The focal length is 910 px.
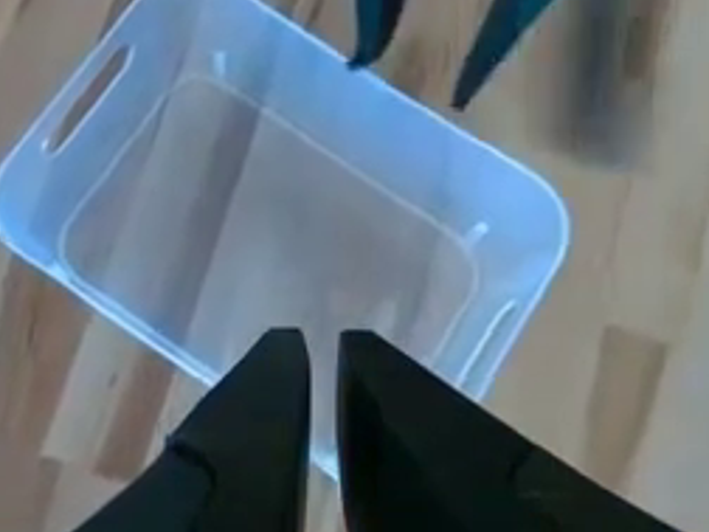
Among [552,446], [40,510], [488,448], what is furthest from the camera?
[552,446]

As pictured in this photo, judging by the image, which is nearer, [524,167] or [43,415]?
[43,415]

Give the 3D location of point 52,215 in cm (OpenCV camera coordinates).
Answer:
(-14.4, -2.4, 42.0)

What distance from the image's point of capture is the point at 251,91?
0.45m

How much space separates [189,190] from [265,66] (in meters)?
0.07

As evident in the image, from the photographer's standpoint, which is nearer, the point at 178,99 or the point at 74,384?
the point at 74,384

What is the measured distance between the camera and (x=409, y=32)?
0.47 meters

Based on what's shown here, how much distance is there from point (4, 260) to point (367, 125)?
0.611 ft

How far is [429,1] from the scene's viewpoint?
1.541 feet

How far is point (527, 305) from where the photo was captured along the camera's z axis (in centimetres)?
44.1

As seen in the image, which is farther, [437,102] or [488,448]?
[437,102]

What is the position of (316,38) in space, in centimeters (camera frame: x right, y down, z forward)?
(-2.0, -11.5, 45.4)

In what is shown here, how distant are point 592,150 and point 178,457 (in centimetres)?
42.0

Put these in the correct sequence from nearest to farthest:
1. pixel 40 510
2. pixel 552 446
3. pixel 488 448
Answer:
1. pixel 488 448
2. pixel 40 510
3. pixel 552 446

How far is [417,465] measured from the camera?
7.5 centimetres

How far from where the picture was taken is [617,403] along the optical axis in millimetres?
439

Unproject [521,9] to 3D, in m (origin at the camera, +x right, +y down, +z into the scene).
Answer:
(0.051, -0.079, 0.283)

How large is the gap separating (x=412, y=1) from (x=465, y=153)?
87 millimetres

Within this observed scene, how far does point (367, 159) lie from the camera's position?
44.7 centimetres

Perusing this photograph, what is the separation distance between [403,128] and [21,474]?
24.1 centimetres

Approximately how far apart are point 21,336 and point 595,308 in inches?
10.58

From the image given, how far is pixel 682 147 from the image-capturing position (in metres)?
0.47

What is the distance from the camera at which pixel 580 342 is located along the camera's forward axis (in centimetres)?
44.3
